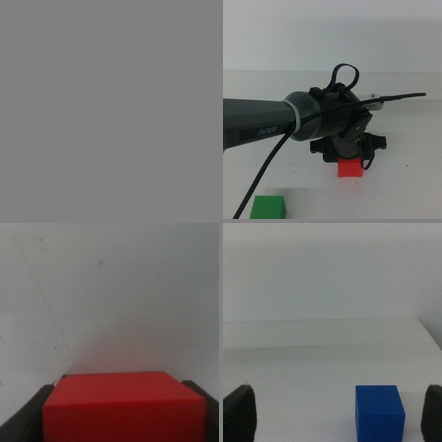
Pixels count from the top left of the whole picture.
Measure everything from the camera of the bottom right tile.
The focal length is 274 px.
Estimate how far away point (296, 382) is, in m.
0.435
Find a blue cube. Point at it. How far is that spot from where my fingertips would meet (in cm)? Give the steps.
Where the fingertips would meet: pixel (337, 408), depth ≈ 11.9 cm
Blue cube: pixel (379, 412), depth ≈ 29.5 cm
Ahead = object depth − fingertip depth = 29.5 − 11.9 = 17.6 cm
Right of the fingertips ≈ 5.6 cm
Down from the fingertips ≈ 5.2 cm
Straight-line distance = √(ahead² + right² + down²) = √(17.6² + 5.6² + 5.2²) = 19.2 cm
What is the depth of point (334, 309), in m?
0.637
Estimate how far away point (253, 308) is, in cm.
63.8
